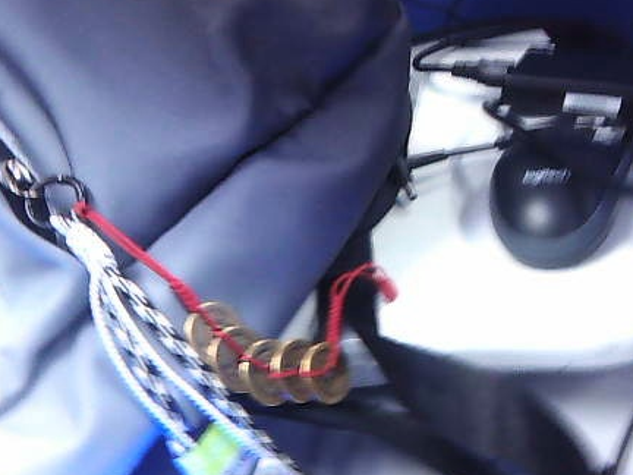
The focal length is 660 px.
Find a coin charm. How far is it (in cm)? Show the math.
Pixel: (328, 386)
Edge pixels: (311, 347), (341, 399)
Apparent size = sqrt((341 - 311)^2 + (399 - 347)^2) = 60 px
Physical size: about 2.5 cm
Depth = focal length * physical size / apparent size = 660 * 2.5 / 60 = 27.5 cm
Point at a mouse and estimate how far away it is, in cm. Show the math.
Pixel: (551, 208)
Edge pixels: (491, 186), (613, 211)
Apparent size = sqrt((613 - 491)^2 + (211 - 186)^2) = 125 px
Physical size: about 5.4 cm
Depth = focal length * physical size / apparent size = 660 * 5.4 / 125 = 28.5 cm
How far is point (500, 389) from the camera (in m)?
0.212
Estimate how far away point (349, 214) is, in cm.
29.3
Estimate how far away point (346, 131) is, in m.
0.296
